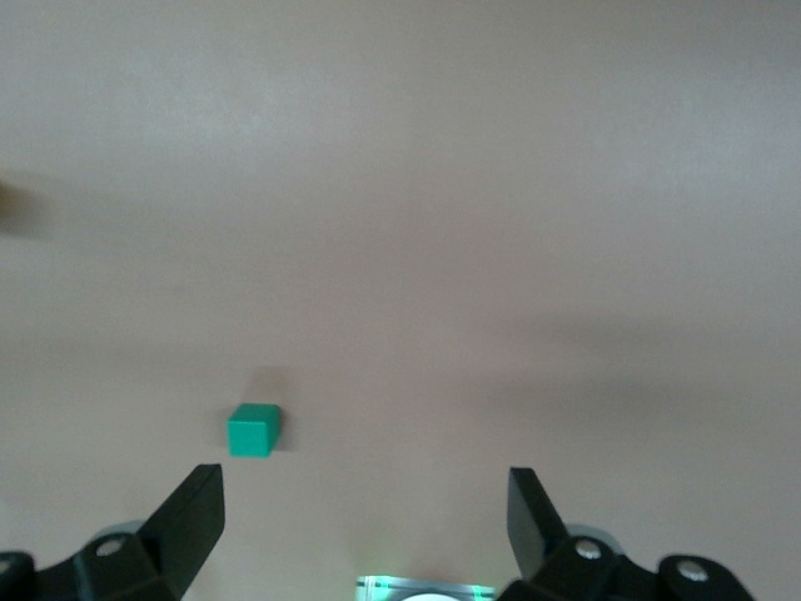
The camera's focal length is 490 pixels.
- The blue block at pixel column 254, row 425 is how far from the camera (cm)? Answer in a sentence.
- From the lens, the blue block at pixel column 254, row 425 is about 58.1 cm away.
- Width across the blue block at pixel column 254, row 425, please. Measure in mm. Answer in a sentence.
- The span of the blue block at pixel column 254, row 425 from edge to edge is 63 mm.
